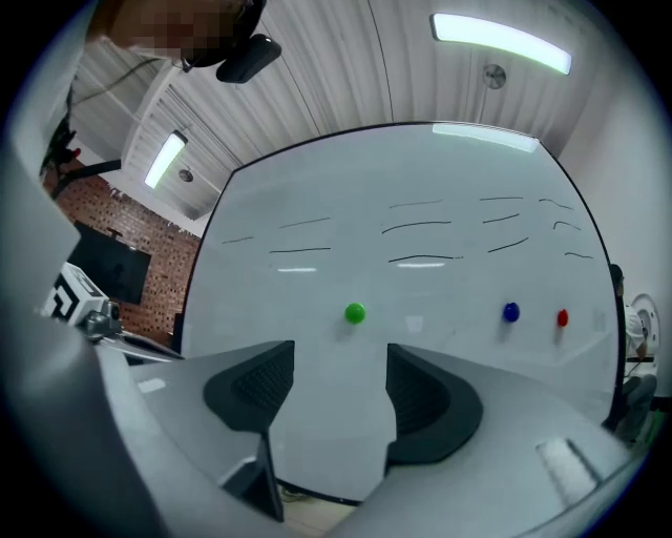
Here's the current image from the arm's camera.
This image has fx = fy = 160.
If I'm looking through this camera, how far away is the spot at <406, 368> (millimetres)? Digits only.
65
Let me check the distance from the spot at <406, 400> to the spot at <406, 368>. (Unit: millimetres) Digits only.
19
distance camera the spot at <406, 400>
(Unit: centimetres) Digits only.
6.2
